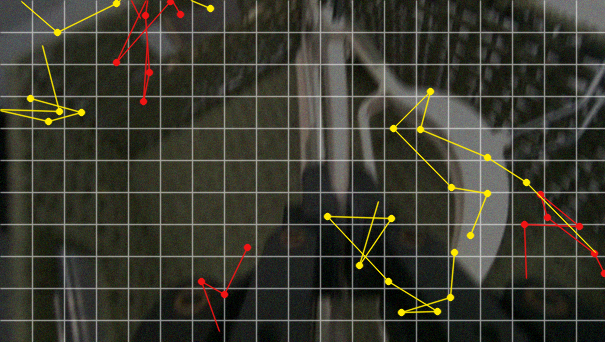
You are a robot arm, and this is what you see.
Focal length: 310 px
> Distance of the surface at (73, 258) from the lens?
6.2 inches or so.
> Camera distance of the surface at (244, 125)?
Around 11.5 inches.
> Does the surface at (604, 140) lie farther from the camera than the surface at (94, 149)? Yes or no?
no
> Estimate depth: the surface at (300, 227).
It's roughly 3.0 inches from the lens.
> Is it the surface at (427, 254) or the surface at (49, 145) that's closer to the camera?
Pretty sure it's the surface at (427, 254).
